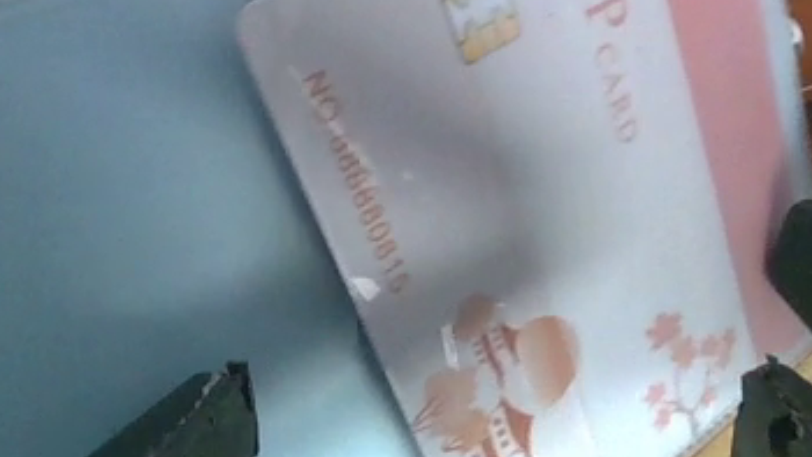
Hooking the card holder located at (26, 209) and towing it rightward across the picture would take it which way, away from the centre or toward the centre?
toward the centre
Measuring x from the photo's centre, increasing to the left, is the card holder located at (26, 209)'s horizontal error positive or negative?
positive
